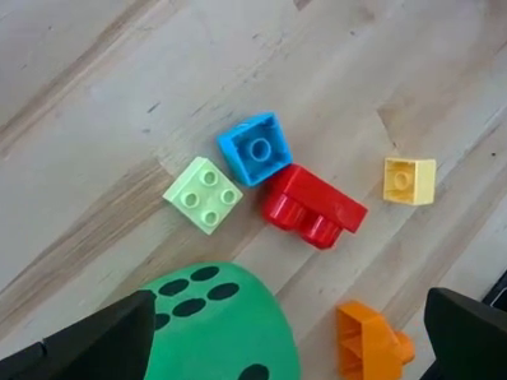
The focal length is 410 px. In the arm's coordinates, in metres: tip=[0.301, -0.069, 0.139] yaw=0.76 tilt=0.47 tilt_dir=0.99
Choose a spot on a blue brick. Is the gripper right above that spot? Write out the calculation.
Blue brick: at (255, 148)
Spot straight below the gripper: (158, 209)
Error right in the image ≈ 0.056 m
Error up in the image ≈ 0.035 m
Image right, in the arm's axes = (cos(yaw), sin(yaw)) = (cos(0.76), sin(0.76)) = (0.725, 0.689)
Image up, in the arm's axes = (-sin(yaw), cos(yaw)) = (-0.689, 0.725)
Move = error right × image right + error up × image up = 0.056 × (0.725, 0.689) + 0.035 × (-0.689, 0.725) = (0.016, 0.064) m
New position = tip + move = (0.301, -0.069) + (0.016, 0.064) = (0.317, -0.005) m
Distance to move = √(0.016² + 0.064²) = 0.066 m
Lined up (within 0.02 m)? 0.066 ≥ 0.02, so no
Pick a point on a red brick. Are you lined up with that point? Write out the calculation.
Red brick: at (314, 207)
Spot straight below the gripper: (158, 209)
Error right in the image ≈ 0.088 m
Error up in the image ≈ -0.001 m
Image right, in the arm's axes = (cos(yaw), sin(yaw)) = (cos(0.76), sin(0.76)) = (0.725, 0.689)
Image up, in the arm's axes = (-sin(yaw), cos(yaw)) = (-0.689, 0.725)
Move = error right × image right + error up × image up = 0.088 × (0.725, 0.689) + (-0.001) × (-0.689, 0.725) = (0.064, 0.060) m
New position = tip + move = (0.301, -0.069) + (0.064, 0.060) = (0.365, -0.009) m
Distance to move = √(0.064² + 0.060²) = 0.088 m
Lined up (within 0.02 m)? 0.088 ≥ 0.02, so no
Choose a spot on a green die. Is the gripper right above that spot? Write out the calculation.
Green die: at (214, 357)
Spot straight below the gripper: (158, 209)
Error right in the image ≈ 0.004 m
Error up in the image ≈ -0.056 m
Image right, in the arm's axes = (cos(yaw), sin(yaw)) = (cos(0.76), sin(0.76)) = (0.725, 0.689)
Image up, in the arm's axes = (-sin(yaw), cos(yaw)) = (-0.689, 0.725)
Move = error right × image right + error up × image up = 0.004 × (0.725, 0.689) + (-0.056) × (-0.689, 0.725) = (0.041, -0.038) m
New position = tip + move = (0.301, -0.069) + (0.041, -0.038) = (0.342, -0.107) m
Distance to move = √(0.041² + (-0.038)²) = 0.056 m
Lined up (within 0.02 m)? 0.056 ≥ 0.02, so no
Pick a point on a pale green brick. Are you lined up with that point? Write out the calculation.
Pale green brick: at (204, 193)
Spot straight below the gripper: (158, 209)
Error right in the image ≈ 0.022 m
Error up in the image ≈ 0.010 m
Image right, in the arm's axes = (cos(yaw), sin(yaw)) = (cos(0.76), sin(0.76)) = (0.725, 0.689)
Image up, in the arm's axes = (-sin(yaw), cos(yaw)) = (-0.689, 0.725)
Move = error right × image right + error up × image up = 0.022 × (0.725, 0.689) + 0.010 × (-0.689, 0.725) = (0.009, 0.022) m
New position = tip + move = (0.301, -0.069) + (0.009, 0.022) = (0.310, -0.047) m
Distance to move = √(0.009² + 0.022²) = 0.024 m
Lined up (within 0.02 m)? 0.024 ≥ 0.02, so no
